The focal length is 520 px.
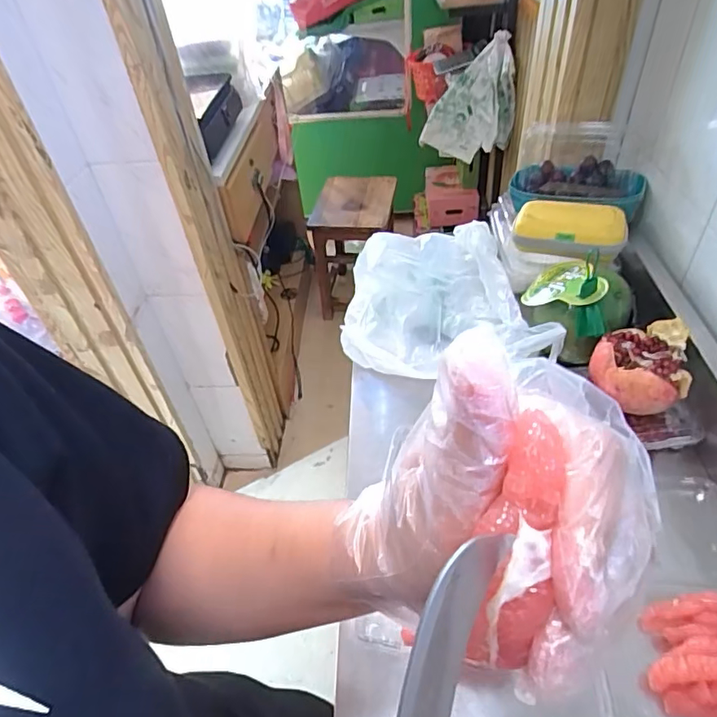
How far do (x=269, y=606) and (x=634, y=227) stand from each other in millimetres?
801

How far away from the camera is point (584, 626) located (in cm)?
12.2

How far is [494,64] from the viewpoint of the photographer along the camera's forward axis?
153.9cm

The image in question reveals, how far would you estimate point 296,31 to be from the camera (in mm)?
2161

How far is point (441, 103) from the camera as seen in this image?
5.392ft

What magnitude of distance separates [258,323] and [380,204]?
27.08 inches

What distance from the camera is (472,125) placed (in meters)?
1.661

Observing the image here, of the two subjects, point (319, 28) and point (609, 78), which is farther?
point (319, 28)

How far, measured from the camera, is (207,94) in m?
1.345

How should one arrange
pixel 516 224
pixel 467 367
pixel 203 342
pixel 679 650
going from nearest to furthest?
pixel 467 367
pixel 679 650
pixel 516 224
pixel 203 342

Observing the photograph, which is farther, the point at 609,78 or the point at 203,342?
the point at 203,342

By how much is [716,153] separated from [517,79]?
0.906m

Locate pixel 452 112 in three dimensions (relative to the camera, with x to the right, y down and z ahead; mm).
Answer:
(302, -791, 1654)

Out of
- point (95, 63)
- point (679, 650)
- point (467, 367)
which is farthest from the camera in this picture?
point (95, 63)

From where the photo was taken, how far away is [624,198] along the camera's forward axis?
0.752 m

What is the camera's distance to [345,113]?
2168 mm

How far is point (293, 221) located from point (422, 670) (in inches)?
86.98

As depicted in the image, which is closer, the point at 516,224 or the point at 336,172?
the point at 516,224

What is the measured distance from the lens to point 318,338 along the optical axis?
2.095 meters

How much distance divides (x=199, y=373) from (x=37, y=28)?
29.91 inches

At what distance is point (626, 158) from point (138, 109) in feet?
2.683

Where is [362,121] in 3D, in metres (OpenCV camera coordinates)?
(0.018, -1.001, 2.182)

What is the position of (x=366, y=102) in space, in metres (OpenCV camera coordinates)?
(0.032, -1.062, 2.137)
